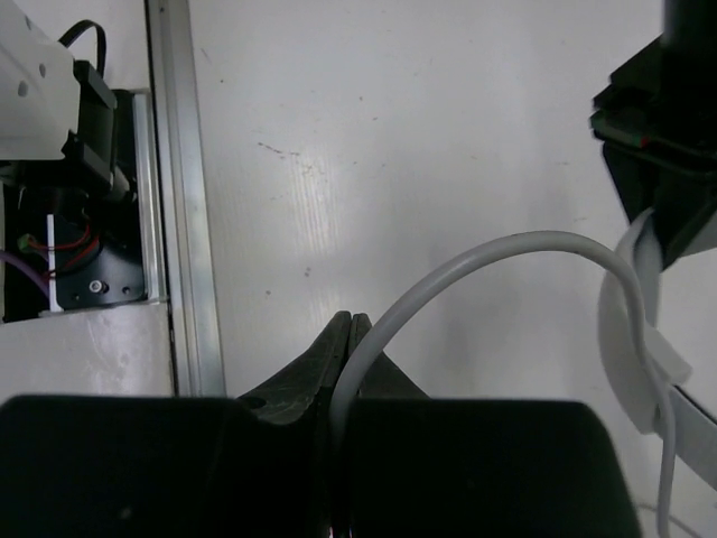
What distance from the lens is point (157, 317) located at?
0.373 meters

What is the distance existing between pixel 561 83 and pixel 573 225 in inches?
6.66

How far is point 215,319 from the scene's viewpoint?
39.0 cm

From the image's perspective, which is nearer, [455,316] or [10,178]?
[10,178]

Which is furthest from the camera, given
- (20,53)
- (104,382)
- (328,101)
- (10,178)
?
(328,101)

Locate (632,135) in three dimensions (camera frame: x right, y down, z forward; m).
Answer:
(0.115, -0.057, 0.190)

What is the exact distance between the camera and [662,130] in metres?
0.181

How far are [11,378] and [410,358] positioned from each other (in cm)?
33.3

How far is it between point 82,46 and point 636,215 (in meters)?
0.480

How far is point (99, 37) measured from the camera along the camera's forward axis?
400 mm

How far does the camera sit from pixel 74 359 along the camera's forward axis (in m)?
0.360

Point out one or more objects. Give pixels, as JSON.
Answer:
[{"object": "cable", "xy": [482, 260]}]

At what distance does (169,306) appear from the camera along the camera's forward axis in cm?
38.7

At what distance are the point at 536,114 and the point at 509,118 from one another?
3.3cm

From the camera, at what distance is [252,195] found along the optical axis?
1.365 feet

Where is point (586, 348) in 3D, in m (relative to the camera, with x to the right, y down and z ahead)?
(0.221, 0.083, 0.442)

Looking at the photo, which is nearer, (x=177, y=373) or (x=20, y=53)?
(x=20, y=53)

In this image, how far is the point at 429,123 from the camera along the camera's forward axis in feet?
1.513
